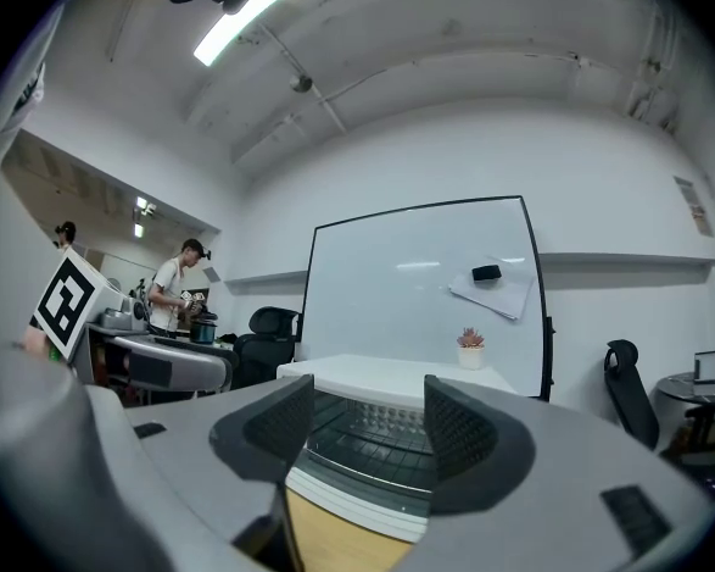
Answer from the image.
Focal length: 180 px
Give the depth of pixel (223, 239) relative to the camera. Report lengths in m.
2.013 m, roughly.
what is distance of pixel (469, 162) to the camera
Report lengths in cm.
Roughly 92.9 cm from the viewpoint.
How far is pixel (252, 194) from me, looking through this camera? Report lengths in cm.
It's about 220.3 cm away.
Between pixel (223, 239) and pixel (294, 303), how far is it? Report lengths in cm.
Roughly 145.7 cm in a straight line.
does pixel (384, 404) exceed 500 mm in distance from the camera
No
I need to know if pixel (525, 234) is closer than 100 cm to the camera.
Yes
